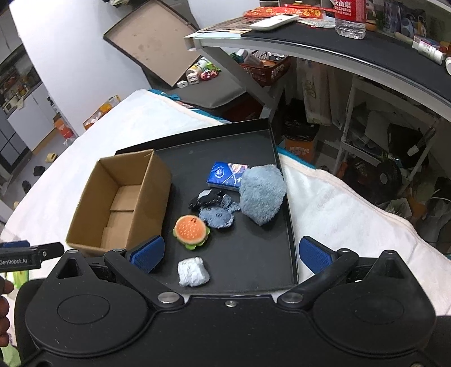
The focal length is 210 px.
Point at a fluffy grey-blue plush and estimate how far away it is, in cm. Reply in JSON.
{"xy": [263, 187], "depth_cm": 29.3}
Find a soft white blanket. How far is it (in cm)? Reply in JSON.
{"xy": [327, 212], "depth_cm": 31.2}
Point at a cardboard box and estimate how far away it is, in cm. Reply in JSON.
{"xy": [121, 209], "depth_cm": 39.7}
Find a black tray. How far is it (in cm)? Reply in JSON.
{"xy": [246, 258], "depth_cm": 31.1}
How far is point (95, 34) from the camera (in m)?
1.01
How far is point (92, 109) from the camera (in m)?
1.34
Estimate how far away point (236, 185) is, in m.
0.37
